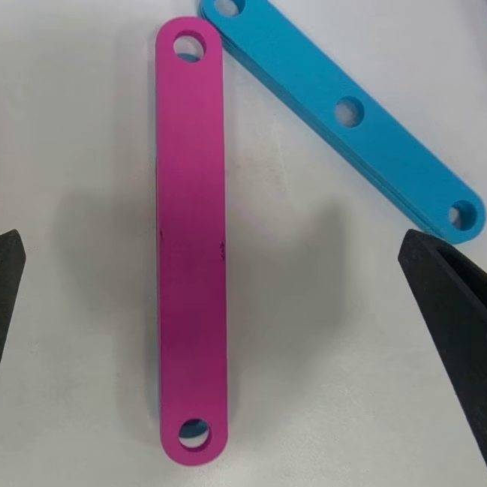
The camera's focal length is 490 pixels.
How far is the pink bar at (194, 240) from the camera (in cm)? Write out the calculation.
Real span: about 2.0 cm
Opposite edges: (158, 241), (224, 240)
Span in pixels = sqrt((224 - 158)^2 + (241 - 240)^2) = 66 px
Distance from the camera = focal length * real span / span in pixels = 490 * 2.0 / 66 = 14.8 cm
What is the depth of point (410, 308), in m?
0.161
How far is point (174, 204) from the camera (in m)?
0.141
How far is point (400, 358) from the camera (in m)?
0.160
